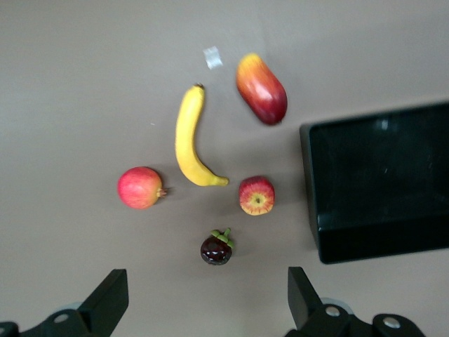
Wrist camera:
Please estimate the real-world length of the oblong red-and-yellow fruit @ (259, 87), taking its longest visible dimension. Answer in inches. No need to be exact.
5 inches

